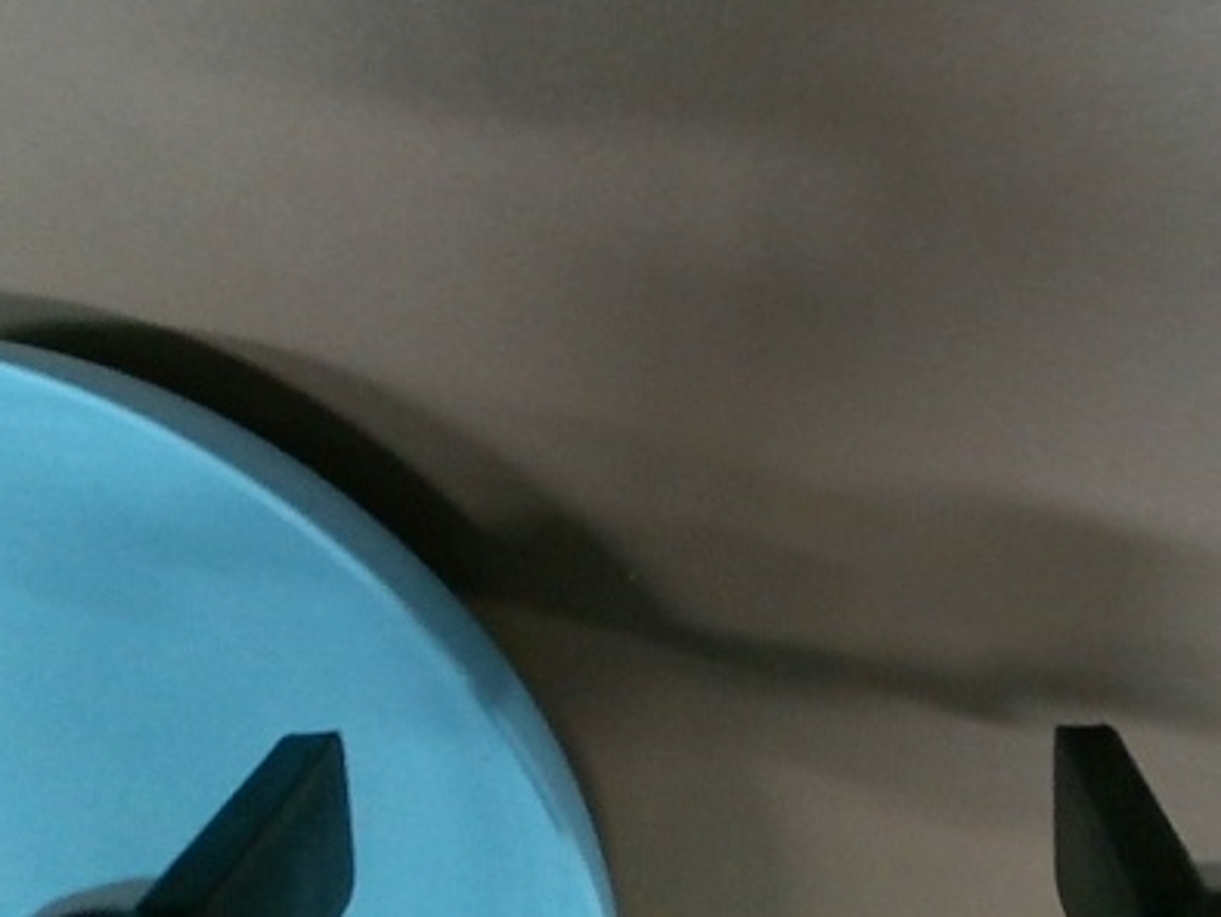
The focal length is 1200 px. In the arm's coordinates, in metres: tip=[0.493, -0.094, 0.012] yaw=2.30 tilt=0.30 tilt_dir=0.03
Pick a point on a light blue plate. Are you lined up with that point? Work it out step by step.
Light blue plate: pixel (72, 596)
Going straight down, the gripper lands at: (734, 666)
Gap right in the image ~ -0.112 m
Gap up in the image ~ 0.002 m
Image right, in the arm's axes = (cos(yaw), sin(yaw)) = (cos(2.30), sin(2.30)) = (-0.666, 0.746)
Image up, in the arm's axes = (-sin(yaw), cos(yaw)) = (-0.746, -0.666)
Move = gap right * image right + gap up * image up = -0.112 * (-0.666, 0.746) + 0.002 * (-0.746, -0.666) = (0.073, -0.085) m
Target = tip + move = (0.493, -0.094) + (0.073, -0.085) = (0.566, -0.179) m
Distance to move = sqrt(0.073**2 + (-0.085)**2) = 0.112 m
Lined up (within 0.02 m)? 0.112 >= 0.02, so no
